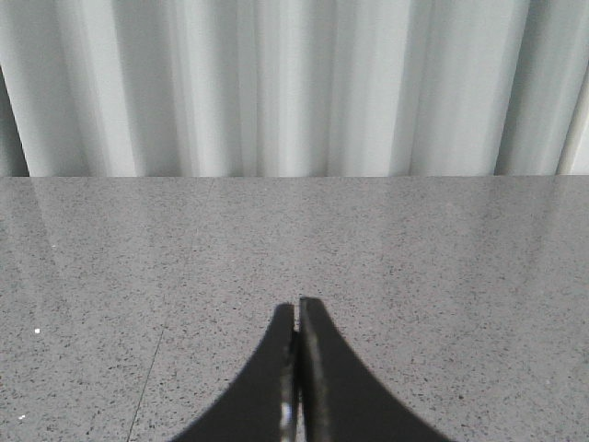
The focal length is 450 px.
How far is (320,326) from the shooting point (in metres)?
0.10

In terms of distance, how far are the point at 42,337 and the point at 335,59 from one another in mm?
505

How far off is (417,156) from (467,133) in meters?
0.08

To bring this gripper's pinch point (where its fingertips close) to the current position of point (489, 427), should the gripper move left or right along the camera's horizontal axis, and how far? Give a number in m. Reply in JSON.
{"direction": "right", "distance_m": 0.135}

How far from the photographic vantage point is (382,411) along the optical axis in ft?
0.22

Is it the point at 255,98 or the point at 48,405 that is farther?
the point at 255,98

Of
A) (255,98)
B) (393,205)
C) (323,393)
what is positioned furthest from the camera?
(255,98)

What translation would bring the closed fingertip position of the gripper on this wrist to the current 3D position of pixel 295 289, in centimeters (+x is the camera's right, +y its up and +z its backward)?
(0.1, -4.8, -33.8)

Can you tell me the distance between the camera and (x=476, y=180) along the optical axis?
0.71 m

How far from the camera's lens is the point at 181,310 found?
1.388ft

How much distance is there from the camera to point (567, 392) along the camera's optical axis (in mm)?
346

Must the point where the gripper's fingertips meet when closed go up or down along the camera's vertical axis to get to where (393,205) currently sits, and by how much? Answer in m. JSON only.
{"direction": "up", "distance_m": 0.038}

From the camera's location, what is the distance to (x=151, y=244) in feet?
1.73

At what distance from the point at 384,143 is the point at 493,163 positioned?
0.19 metres

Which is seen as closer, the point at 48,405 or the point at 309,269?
the point at 48,405

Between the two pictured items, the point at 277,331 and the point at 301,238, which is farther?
the point at 301,238

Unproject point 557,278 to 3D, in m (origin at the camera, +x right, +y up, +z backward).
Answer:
(0.278, -0.071, -0.478)

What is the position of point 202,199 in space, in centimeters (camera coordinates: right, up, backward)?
(-12.6, 1.5, -63.7)

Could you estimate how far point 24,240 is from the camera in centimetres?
53.3

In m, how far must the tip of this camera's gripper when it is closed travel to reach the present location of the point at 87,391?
0.29

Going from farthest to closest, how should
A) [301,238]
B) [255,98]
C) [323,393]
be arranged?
1. [255,98]
2. [301,238]
3. [323,393]

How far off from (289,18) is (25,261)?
17.26 inches

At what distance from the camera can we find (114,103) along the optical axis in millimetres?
651

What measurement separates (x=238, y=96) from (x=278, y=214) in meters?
0.20

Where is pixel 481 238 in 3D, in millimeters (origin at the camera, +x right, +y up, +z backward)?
(229, -34, -548)

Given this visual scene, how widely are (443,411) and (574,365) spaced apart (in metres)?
0.13

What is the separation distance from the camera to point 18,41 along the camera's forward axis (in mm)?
615
